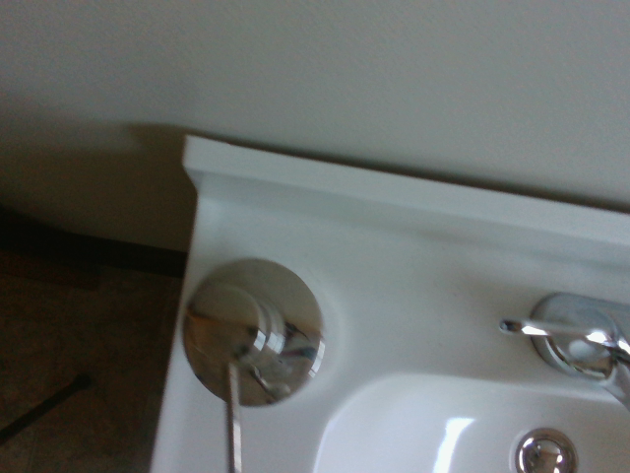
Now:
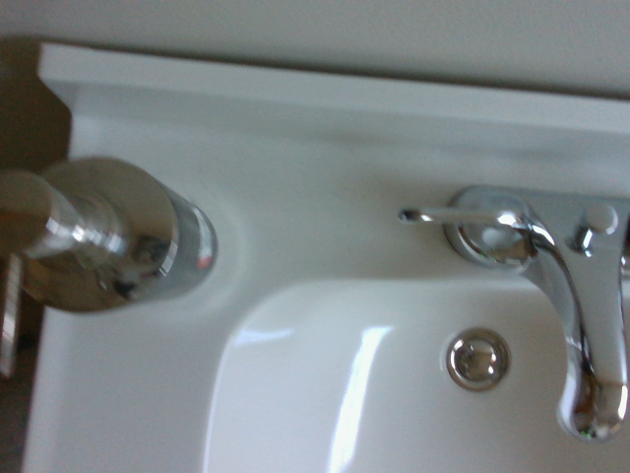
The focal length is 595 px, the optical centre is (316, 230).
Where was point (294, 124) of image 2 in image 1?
[400, 225]
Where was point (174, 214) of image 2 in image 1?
[319, 315]
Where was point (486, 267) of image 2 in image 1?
[569, 375]
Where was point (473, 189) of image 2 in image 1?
[561, 299]
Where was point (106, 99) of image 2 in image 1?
[238, 190]
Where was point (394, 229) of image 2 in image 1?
[482, 328]
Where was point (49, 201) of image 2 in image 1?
[256, 314]
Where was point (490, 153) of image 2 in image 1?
[578, 266]
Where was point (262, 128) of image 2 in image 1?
[367, 224]
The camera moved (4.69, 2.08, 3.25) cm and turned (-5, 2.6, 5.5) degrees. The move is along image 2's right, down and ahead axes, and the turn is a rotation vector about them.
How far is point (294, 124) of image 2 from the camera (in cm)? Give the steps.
Match in image 1: (400, 225)
Lens distortion: small
With the camera's turn undone = (400, 225) rotated by (5, -2.6, -5.5) degrees = (370, 166)
Shift in x = 370 - 294 = 76 px
Pixels from centre = 370 - 316 = 54 px
Depth = (focal length * move right - pixels from centre * move ahead) / shift = (595 * 4.69 - 54 * 3.25) / 76 = (2790.55 - 175.5) / 76 = 2615.05 / 76 = 34.4 cm
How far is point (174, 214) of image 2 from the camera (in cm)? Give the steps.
Match in image 1: (319, 315)
Lens distortion: small
With the camera's turn undone = (319, 315) rotated by (5, -2.6, -5.5) degrees = (298, 263)
Shift in x = 298 - 174 = 124 px
Pixels from centre = 298 - 316 = -18 px
Depth = (focal length * move right - pixels from centre * move ahead) / shift = (595 * 4.69 - (-18) * 3.25) / 124 = (2790.55 - (-58.5)) / 124 = 2849.05 / 124 = 23.0 cm
